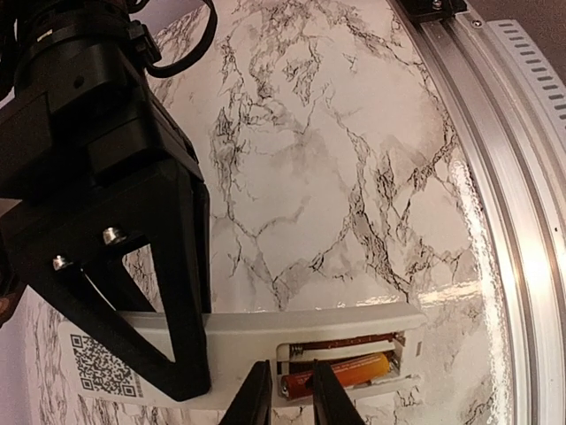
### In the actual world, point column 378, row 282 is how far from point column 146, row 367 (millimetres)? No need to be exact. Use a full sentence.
As the crow flies, point column 378, row 282 to point column 146, row 367 is 158 millimeters.

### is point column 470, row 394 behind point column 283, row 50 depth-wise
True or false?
false

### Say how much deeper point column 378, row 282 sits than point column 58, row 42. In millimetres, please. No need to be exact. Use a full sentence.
How much farther point column 378, row 282 is than point column 58, row 42 from the camera: 130 millimeters.

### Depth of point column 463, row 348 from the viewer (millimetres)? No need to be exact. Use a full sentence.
From the lens, point column 463, row 348 is about 161 millimeters away.

